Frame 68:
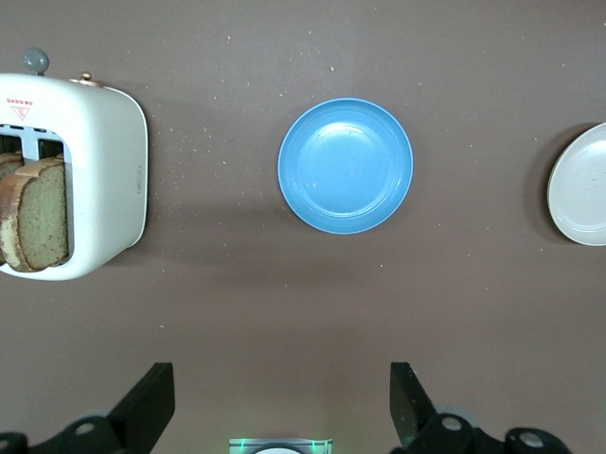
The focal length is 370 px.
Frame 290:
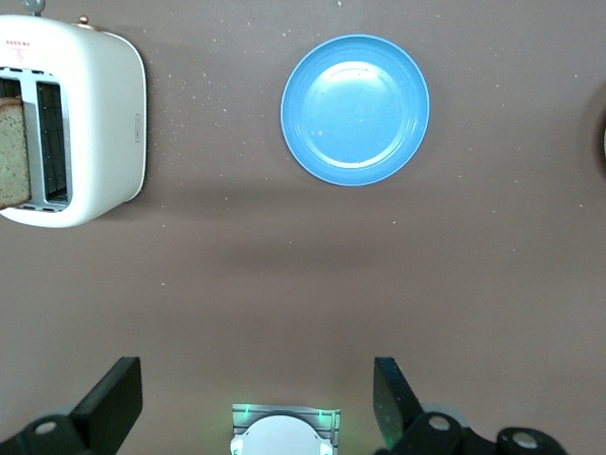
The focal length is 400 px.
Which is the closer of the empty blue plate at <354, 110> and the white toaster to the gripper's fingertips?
the white toaster
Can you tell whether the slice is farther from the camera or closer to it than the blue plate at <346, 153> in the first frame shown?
closer
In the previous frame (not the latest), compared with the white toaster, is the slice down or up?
down
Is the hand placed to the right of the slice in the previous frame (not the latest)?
yes
